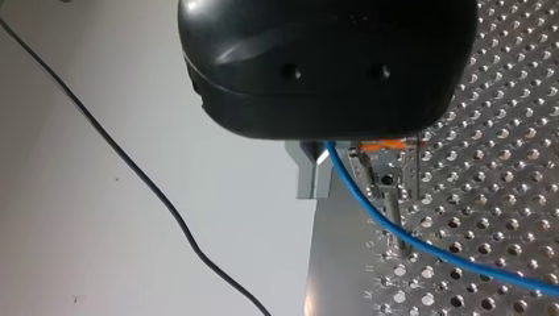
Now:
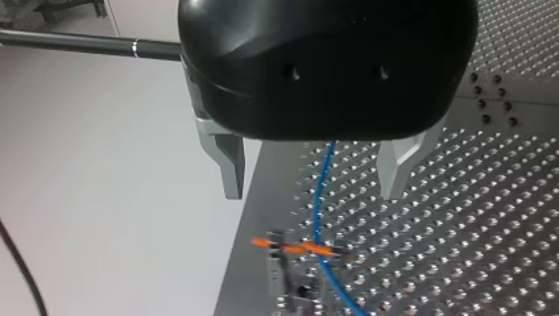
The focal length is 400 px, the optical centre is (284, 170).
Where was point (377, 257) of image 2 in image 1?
[470, 130]
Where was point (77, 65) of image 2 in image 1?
out of view
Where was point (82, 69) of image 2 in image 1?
out of view
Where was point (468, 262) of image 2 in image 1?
out of view
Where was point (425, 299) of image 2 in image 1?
[525, 163]
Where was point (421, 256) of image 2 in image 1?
[519, 120]
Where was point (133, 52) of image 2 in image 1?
out of view
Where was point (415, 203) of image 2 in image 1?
[511, 64]
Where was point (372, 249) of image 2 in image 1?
[464, 123]
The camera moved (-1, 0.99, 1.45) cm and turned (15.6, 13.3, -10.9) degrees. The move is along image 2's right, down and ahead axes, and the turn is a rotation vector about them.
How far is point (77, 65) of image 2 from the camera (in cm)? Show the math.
Same point in image 1: out of view, so can't triangulate
Depth ~ 170.7 cm
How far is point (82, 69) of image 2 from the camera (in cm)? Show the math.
Same point in image 1: out of view, so can't triangulate
Depth ~ 168.4 cm
